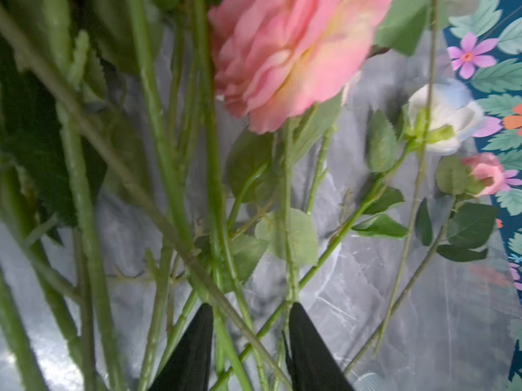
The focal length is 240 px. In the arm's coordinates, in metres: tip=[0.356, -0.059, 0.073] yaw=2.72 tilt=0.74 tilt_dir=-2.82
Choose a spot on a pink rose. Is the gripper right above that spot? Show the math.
Pink rose: at (292, 24)
Going straight down, the gripper lands at: (215, 281)
Offset right in the image: about 0.000 m
Offset up in the image: about 0.098 m
Image right, in the arm's axes = (cos(yaw), sin(yaw)) = (cos(2.72), sin(2.72)) = (-0.912, 0.409)
Image up, in the arm's axes = (-sin(yaw), cos(yaw)) = (-0.409, -0.912)
Move = offset right * image right + offset up * image up = 0.000 * (-0.912, 0.409) + 0.098 * (-0.409, -0.912) = (-0.040, -0.089) m
Goal = tip + move = (0.356, -0.059) + (-0.040, -0.089) = (0.316, -0.148) m
Distance to move = sqrt((-0.040)^2 + (-0.089)^2) = 0.098 m
Lined up (within 0.02 m)? 0.098 >= 0.02, so no
